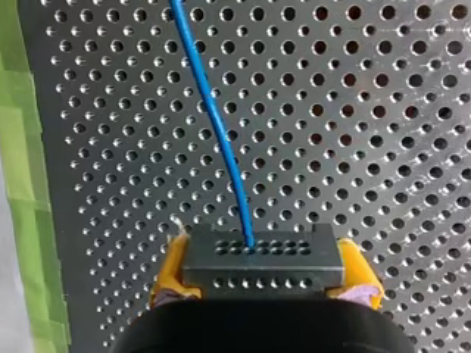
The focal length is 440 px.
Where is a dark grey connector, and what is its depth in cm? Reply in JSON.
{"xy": [262, 277], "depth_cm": 10.9}
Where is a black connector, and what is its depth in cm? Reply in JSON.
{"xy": [264, 255], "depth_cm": 11.2}
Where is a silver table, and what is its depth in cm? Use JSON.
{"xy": [420, 147], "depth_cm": 29.4}
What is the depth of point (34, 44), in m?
0.32
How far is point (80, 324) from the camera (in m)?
0.42
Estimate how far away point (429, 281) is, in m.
0.33
